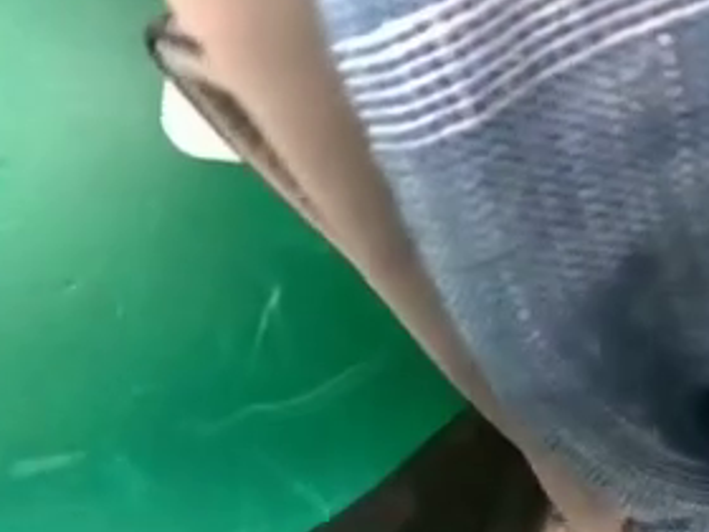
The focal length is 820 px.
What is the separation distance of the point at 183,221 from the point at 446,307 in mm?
38

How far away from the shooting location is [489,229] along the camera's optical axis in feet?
0.235

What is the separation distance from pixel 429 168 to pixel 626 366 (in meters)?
0.028

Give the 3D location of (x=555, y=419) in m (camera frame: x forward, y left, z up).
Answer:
(0.080, -0.020, -0.015)

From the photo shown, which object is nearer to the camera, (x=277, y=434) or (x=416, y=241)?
(x=416, y=241)

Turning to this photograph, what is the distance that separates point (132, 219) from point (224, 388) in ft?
0.074

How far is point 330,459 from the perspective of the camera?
0.108 m

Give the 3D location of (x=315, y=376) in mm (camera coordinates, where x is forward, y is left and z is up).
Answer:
(106, 4, -14)

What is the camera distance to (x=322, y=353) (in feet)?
0.348

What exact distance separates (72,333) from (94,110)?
0.025 meters

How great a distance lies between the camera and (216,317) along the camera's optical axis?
0.104m

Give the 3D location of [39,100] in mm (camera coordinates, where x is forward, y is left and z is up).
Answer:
(100, 34, 18)

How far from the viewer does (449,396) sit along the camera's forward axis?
0.108m

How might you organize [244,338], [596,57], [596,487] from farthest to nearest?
1. [244,338]
2. [596,487]
3. [596,57]

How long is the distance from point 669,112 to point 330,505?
2.66 inches

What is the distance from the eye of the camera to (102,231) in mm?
102

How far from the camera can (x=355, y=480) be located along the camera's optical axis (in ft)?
0.355

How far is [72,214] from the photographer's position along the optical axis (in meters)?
0.101

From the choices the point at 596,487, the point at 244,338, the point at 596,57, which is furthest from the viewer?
the point at 244,338

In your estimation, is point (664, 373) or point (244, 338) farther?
point (244, 338)

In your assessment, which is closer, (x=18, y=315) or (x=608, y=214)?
(x=608, y=214)

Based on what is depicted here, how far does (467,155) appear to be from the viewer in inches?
2.71

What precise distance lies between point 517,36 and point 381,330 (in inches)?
2.00
